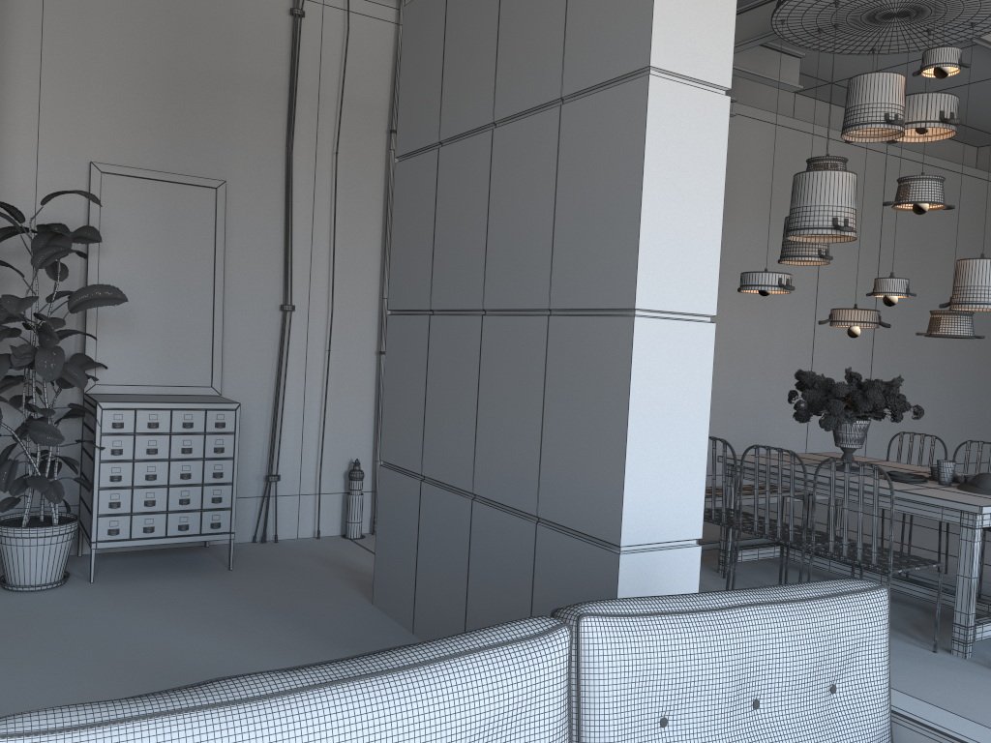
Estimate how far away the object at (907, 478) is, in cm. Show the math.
Opposite edges: (887, 474), (927, 479)
Physical span ≈ 23.9 cm
Span in the image = √((927 - 887)² + (479 - 474)²) = 40 px
Focal length ≈ 860 px
Depth = focal length · physical span / span in the image = 860 · 23.9 / 40 = 513.9 cm
